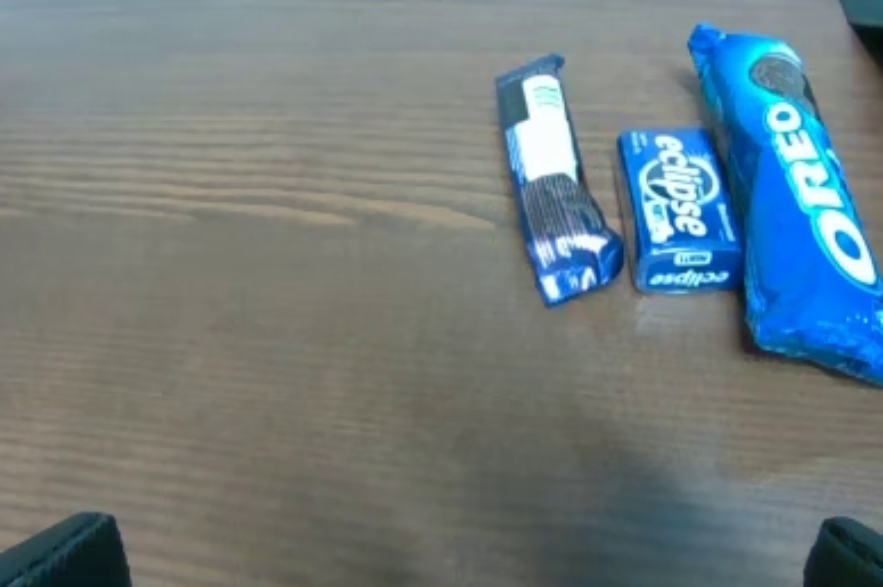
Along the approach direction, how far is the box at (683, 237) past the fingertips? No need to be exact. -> 18 cm
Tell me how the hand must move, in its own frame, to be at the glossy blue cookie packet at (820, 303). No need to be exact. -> right by 12 cm, down by 3 cm and forward by 14 cm
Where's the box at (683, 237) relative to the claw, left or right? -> right
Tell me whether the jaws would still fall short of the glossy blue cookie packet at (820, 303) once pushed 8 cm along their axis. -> yes
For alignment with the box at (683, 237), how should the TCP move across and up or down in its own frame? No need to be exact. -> right by 8 cm and down by 3 cm
